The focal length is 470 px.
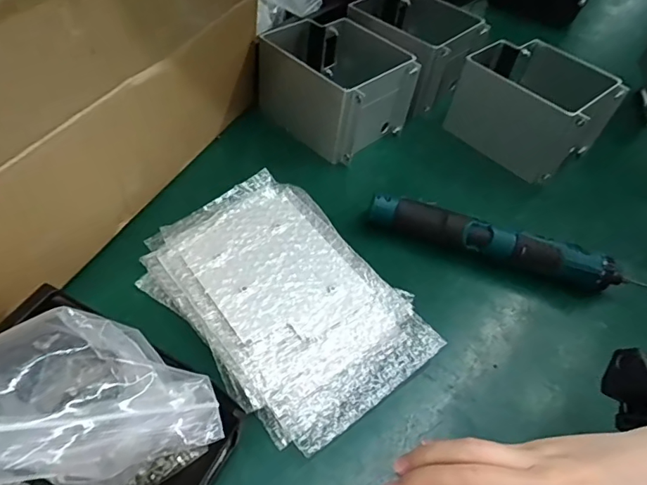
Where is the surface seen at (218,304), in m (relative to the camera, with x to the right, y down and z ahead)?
(-0.092, 0.054, 0.412)

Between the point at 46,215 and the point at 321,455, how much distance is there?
11.09 inches

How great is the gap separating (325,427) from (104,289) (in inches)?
9.19

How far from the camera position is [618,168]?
84.3 centimetres

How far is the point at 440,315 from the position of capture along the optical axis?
0.46 meters

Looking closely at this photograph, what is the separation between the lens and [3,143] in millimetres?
291

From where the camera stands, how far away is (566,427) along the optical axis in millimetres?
405

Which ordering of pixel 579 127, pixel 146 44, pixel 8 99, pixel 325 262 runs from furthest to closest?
1. pixel 579 127
2. pixel 325 262
3. pixel 146 44
4. pixel 8 99

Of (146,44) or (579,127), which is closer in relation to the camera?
(146,44)

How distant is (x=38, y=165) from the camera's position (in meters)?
0.33

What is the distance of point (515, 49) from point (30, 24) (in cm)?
57.2

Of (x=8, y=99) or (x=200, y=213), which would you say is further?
(x=200, y=213)

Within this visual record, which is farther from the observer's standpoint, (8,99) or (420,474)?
(8,99)

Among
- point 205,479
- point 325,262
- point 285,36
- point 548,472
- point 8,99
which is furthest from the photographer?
point 285,36

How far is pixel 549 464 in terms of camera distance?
0.24 m

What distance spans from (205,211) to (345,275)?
0.16 m

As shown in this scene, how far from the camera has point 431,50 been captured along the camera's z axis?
0.60 m

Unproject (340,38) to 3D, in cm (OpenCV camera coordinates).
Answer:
(2.3, -28.3, 65.6)

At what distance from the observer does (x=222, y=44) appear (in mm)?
505

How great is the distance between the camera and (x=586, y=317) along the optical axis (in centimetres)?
48.0

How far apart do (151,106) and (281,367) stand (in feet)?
0.87

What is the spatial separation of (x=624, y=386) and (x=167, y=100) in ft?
1.43

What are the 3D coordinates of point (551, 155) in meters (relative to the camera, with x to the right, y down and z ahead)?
(0.276, -0.106, 0.581)
